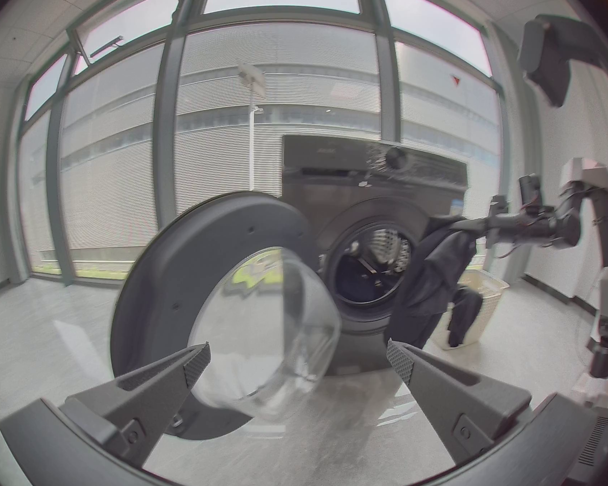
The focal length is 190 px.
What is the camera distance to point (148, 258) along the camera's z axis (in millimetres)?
144

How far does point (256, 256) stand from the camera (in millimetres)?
258

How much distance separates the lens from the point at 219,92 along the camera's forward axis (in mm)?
971

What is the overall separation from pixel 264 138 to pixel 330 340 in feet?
3.88

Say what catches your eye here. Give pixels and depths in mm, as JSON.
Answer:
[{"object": "open door", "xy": [215, 278], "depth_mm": 200}]

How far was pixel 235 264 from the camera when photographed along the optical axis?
0.740ft

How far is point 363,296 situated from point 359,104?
121.3cm

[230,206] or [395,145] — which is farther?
[395,145]

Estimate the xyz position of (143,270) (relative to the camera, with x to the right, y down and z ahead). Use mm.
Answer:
(-151, 25, 140)

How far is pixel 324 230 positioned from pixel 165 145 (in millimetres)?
1185

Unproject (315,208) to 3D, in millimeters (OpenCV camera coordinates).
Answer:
(30, -87, 472)

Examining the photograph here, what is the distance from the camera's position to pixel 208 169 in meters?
1.11

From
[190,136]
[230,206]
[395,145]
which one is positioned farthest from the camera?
[190,136]

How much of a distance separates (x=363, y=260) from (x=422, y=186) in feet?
1.45

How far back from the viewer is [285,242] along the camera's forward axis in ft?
1.03

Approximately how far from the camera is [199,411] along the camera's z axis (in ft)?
0.58

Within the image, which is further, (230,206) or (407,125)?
(407,125)

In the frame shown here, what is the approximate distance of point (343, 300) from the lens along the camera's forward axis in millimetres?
622
